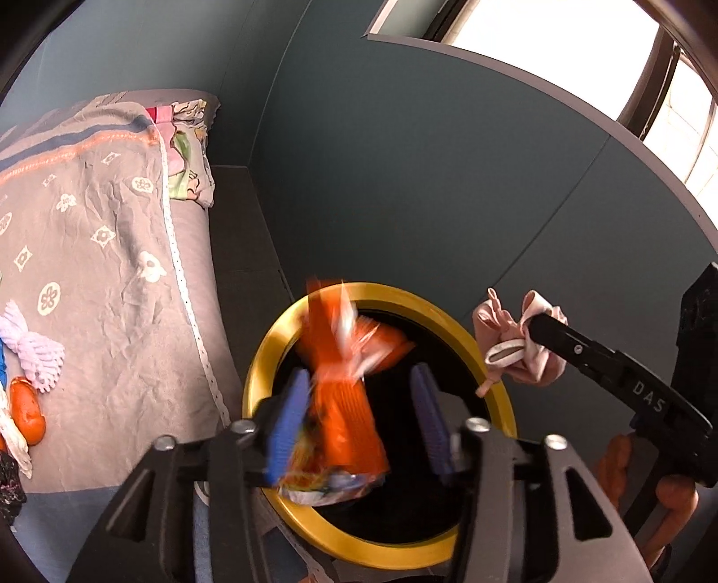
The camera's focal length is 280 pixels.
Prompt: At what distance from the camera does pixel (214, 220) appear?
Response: Its depth is about 105.1 cm.

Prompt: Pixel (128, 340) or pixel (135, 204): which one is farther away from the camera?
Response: Pixel (135, 204) is the farther one.

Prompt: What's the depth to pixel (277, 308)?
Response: The depth is 90.5 cm.

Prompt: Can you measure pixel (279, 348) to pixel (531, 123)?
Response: About 42.1 cm apart.

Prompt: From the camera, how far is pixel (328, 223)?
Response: Maybe 72.8 cm.

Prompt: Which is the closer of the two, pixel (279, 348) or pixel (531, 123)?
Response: That's pixel (279, 348).

